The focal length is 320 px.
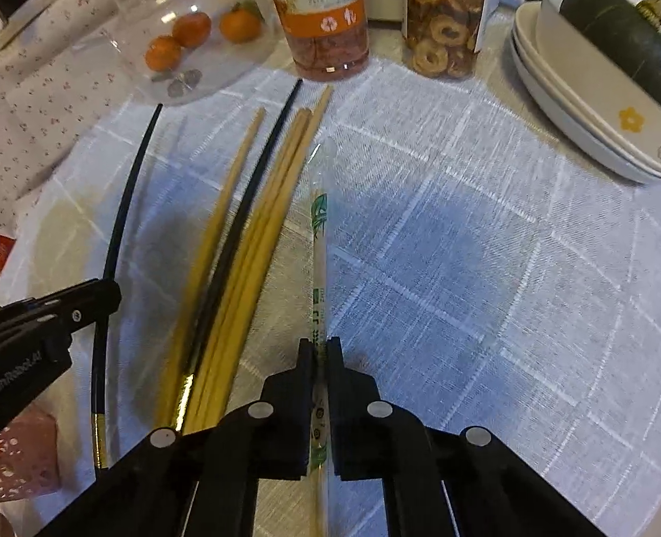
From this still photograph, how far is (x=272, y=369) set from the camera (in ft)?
0.476

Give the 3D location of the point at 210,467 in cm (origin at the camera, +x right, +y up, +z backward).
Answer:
(-2.6, -4.4, -5.5)

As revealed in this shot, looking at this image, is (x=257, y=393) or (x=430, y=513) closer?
(x=430, y=513)

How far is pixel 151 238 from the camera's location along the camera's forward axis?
17.8cm

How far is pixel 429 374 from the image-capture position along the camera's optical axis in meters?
0.135

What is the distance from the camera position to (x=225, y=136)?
19.3cm

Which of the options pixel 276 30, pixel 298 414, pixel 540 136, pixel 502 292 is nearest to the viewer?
pixel 298 414

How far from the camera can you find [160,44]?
0.205m

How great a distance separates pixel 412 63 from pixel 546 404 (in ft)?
0.758

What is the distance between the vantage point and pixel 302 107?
0.621 feet

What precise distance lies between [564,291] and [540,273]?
0.018 meters

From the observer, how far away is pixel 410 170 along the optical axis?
0.543ft

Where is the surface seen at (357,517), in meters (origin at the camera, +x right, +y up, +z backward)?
(0.014, -0.121, -0.117)

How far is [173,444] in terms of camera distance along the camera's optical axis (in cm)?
6.1

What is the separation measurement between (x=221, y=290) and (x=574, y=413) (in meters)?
0.201

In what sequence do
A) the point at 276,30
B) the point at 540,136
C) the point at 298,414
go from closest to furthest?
the point at 298,414 → the point at 540,136 → the point at 276,30

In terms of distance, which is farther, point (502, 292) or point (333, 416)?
point (502, 292)

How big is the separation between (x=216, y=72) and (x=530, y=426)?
0.330m

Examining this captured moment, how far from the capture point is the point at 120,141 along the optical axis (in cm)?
21.6

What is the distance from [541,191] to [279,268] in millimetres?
157

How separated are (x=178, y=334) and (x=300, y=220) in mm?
90

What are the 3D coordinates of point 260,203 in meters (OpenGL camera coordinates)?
(-0.039, 0.036, -0.168)

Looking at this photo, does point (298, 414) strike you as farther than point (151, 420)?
No
